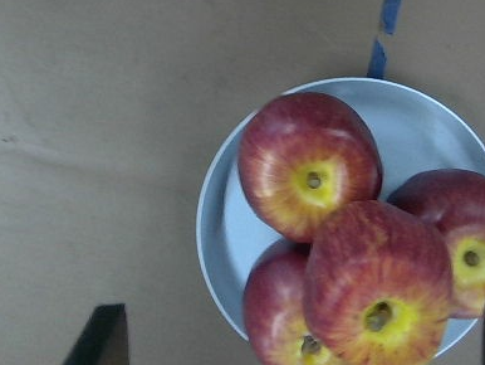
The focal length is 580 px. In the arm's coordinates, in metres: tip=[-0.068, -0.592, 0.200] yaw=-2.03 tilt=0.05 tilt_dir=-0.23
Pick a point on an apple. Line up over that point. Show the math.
Apple: pixel (308, 156)
Where the gripper would land: (289, 211)
Gap right in the picture ≈ 0.010 m
Gap up in the picture ≈ 0.026 m
Picture right, in the arm's axes = (cos(yaw), sin(yaw)) = (cos(-2.03), sin(-2.03)) = (-0.443, -0.896)
Picture up, in the arm's axes = (-sin(yaw), cos(yaw)) = (0.896, -0.443)
Move = gap right × picture right + gap up × picture up = 0.010 × (-0.443, -0.896) + 0.026 × (0.896, -0.443) = (0.019, -0.020) m
Goal = tip + move = (-0.068, -0.592) + (0.019, -0.020) = (-0.049, -0.612) m
Distance to move = √(0.019² + (-0.020)²) = 0.028 m
Lined up before the move (within 0.02 m)? 0.028 ≥ 0.02, so no
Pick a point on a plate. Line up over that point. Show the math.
Plate: pixel (420, 135)
Where the gripper would land: (289, 211)
Gap right in the picture ≈ 0.078 m
Gap up in the picture ≈ 0.029 m
Picture right, in the arm's axes = (cos(yaw), sin(yaw)) = (cos(-2.03), sin(-2.03)) = (-0.443, -0.896)
Picture up, in the arm's axes = (-sin(yaw), cos(yaw)) = (0.896, -0.443)
Move = gap right × picture right + gap up × picture up = 0.078 × (-0.443, -0.896) + 0.029 × (0.896, -0.443) = (-0.009, -0.083) m
Goal = tip + move = (-0.068, -0.592) + (-0.009, -0.083) = (-0.077, -0.675) m
Distance to move = √((-0.009)² + (-0.083)²) = 0.083 m
Lined up before the move (within 0.02 m)? 0.083 ≥ 0.02, so no
